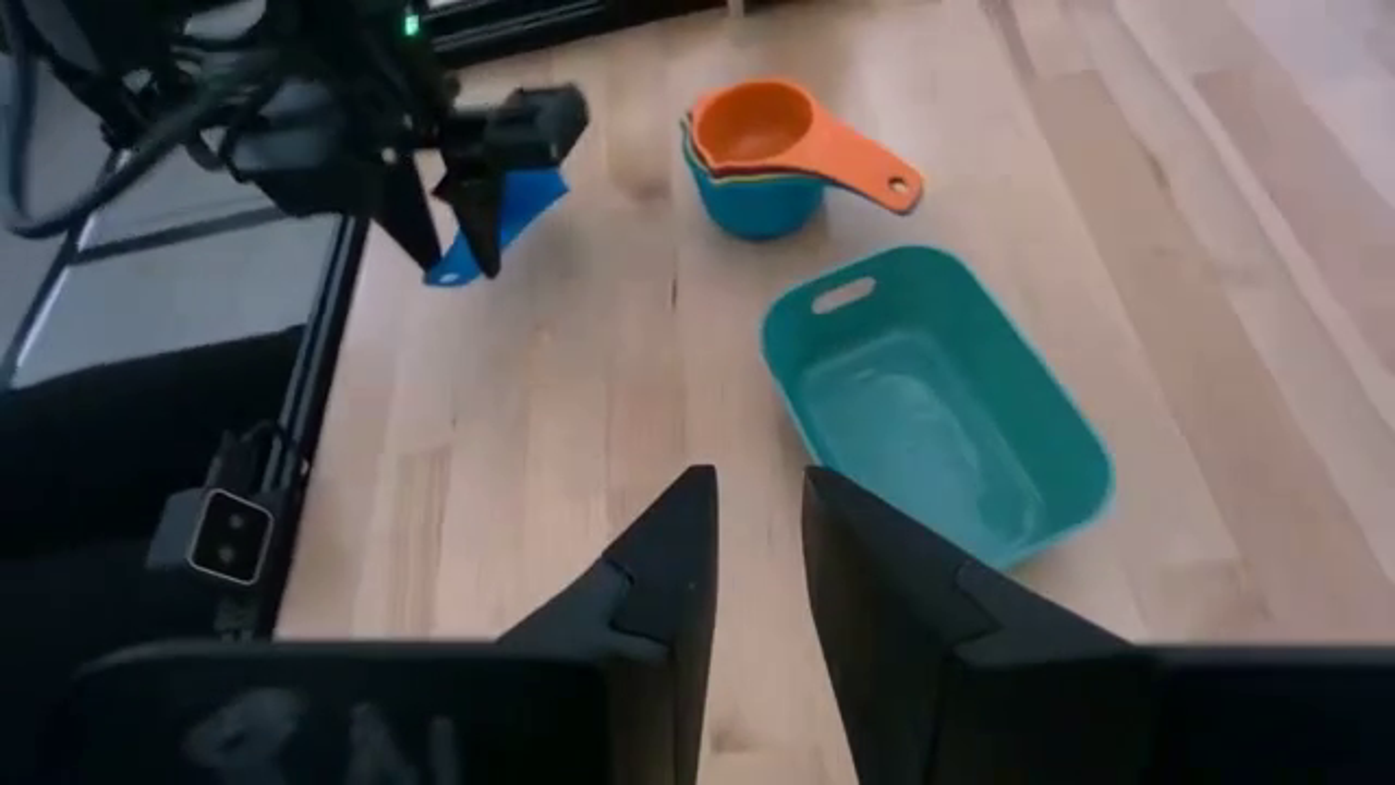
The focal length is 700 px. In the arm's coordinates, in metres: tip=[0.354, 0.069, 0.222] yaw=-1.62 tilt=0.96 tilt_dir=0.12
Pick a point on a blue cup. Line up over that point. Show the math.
Blue cup: at (763, 206)
Where the gripper would land: (846, 723)
Gap right in the image ≈ -0.017 m
Gap up in the image ≈ 0.275 m
Image right, in the arm's axes = (cos(yaw), sin(yaw)) = (cos(-1.62), sin(-1.62)) = (-0.049, -0.999)
Image up, in the arm's axes = (-sin(yaw), cos(yaw)) = (0.999, -0.049)
Move = gap right × image right + gap up × image up = -0.017 × (-0.049, -0.999) + 0.275 × (0.999, -0.049) = (0.276, 0.004) m
New position = tip + move = (0.354, 0.069) + (0.276, 0.004) = (0.630, 0.073) m
Distance to move = √(0.276² + 0.004²) = 0.276 m
Lined up before the move (within 0.02 m)? 0.276 ≥ 0.02, so no
